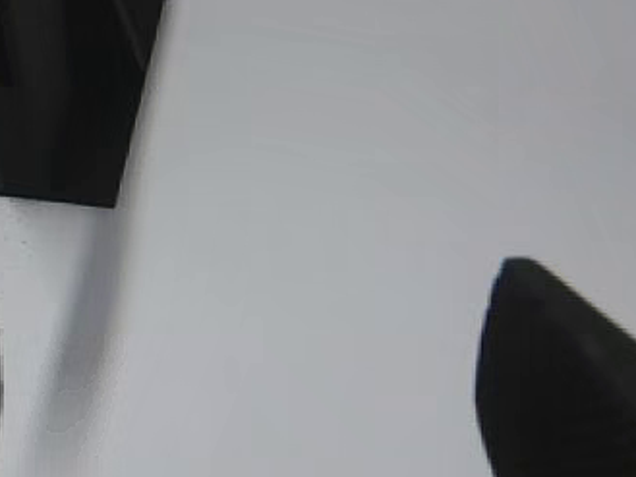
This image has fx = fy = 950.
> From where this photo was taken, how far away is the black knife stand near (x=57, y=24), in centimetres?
~38 cm
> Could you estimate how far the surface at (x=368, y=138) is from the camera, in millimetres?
~447 mm
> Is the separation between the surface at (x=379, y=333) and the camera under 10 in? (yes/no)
no
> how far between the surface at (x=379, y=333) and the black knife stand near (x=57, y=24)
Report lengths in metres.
~0.18 m
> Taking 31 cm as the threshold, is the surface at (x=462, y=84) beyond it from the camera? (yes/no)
yes
